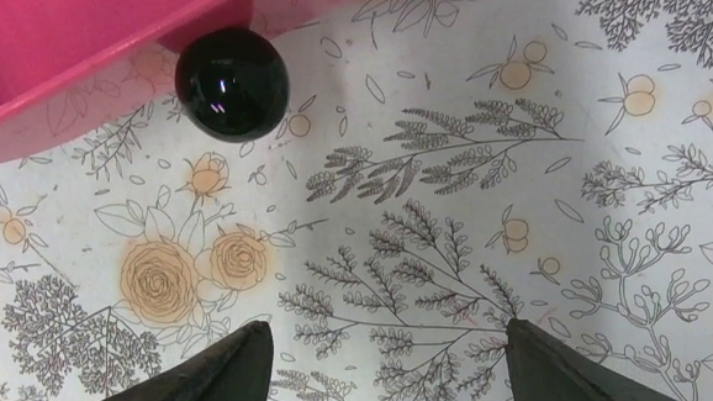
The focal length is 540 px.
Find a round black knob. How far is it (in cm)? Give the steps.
Location: (231, 75)
Edge pixels: (215, 33), (250, 138)
Apparent size = sqrt((250 - 215)^2 + (138 - 33)^2) = 111 px
True size ≈ 2.8 cm
Distance = focal length * true size / apparent size = 540 * 2.8 / 111 = 13.6 cm
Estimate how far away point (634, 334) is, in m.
0.214
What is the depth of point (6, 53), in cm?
16.7
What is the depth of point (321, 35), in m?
0.216
